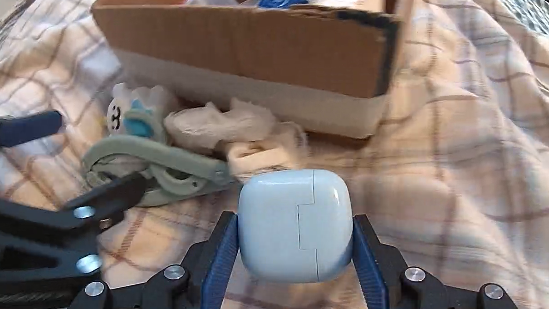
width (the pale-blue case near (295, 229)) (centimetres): 5
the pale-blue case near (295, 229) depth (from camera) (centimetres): 11
